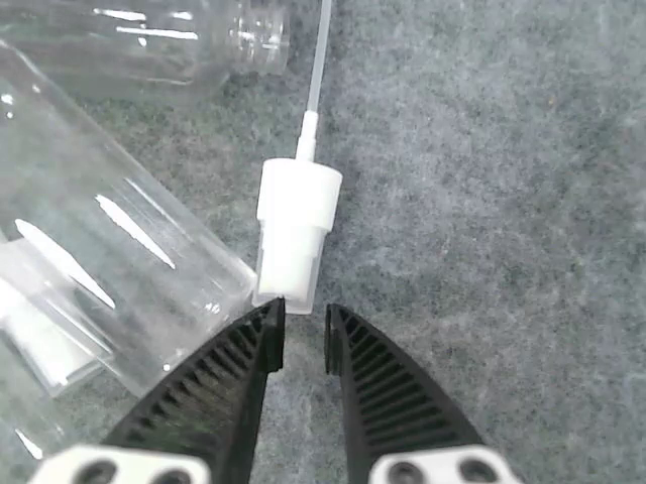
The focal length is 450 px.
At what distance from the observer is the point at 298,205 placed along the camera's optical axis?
12.4 cm

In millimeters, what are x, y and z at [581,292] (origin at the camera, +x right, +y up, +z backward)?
(76, -15, -139)

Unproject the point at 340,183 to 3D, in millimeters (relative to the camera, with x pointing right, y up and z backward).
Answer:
(3, 18, -132)

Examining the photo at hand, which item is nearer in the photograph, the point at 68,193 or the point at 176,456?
the point at 176,456

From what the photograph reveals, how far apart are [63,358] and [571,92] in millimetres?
177

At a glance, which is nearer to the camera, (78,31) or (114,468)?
(114,468)

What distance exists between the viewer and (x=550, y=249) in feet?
0.463

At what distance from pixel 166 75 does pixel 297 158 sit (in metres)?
0.054

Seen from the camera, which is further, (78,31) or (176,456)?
(78,31)

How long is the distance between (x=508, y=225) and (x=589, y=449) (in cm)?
7.0

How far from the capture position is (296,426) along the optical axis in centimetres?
13.7

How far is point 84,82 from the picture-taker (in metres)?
0.150

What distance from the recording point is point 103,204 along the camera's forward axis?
5.73 inches

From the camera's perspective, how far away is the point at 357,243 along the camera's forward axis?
143 mm

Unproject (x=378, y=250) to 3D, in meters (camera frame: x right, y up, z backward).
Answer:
(0.014, -0.002, -0.142)

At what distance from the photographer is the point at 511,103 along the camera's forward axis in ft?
0.481

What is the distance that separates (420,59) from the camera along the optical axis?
0.149 metres

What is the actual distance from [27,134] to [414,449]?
149 mm

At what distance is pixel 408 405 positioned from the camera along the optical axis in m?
0.092

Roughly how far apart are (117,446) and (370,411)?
46mm

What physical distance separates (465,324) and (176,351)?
0.292ft
